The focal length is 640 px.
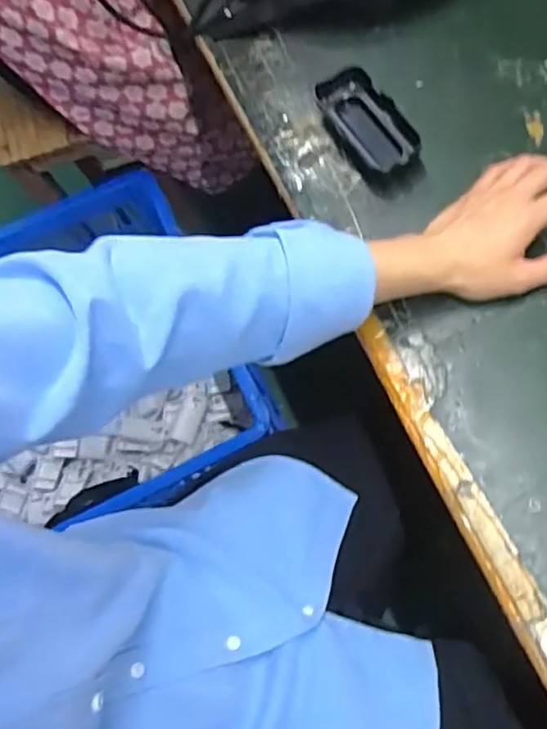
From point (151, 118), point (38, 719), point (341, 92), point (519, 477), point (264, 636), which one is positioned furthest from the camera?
point (151, 118)

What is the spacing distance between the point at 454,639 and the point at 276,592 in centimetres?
19.6

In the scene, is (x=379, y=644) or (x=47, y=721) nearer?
(x=47, y=721)

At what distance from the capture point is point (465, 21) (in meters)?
0.594

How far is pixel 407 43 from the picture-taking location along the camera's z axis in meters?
0.605

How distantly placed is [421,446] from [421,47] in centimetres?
38.0

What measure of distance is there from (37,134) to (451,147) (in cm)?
57.8

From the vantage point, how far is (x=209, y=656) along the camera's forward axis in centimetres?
48.9

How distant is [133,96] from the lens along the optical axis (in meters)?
0.852

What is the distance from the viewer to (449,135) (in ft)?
1.860

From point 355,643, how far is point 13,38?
735mm

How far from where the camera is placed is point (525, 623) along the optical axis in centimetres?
41.3

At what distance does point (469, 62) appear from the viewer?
22.84 inches

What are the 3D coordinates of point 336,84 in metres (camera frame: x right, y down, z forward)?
(0.064, -0.248, 0.584)

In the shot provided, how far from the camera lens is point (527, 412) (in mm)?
470

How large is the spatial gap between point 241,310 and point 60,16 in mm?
520

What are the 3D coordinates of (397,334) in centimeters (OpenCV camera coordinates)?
(10.7, -2.4, 51.7)

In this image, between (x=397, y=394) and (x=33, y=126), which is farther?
(x=33, y=126)

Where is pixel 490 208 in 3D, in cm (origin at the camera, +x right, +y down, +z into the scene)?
(17.6, -12.4, 48.9)

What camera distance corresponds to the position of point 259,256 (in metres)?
0.438

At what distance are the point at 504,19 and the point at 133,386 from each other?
480 mm

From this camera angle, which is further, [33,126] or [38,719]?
[33,126]

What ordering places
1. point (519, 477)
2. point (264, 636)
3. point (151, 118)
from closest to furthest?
1. point (519, 477)
2. point (264, 636)
3. point (151, 118)
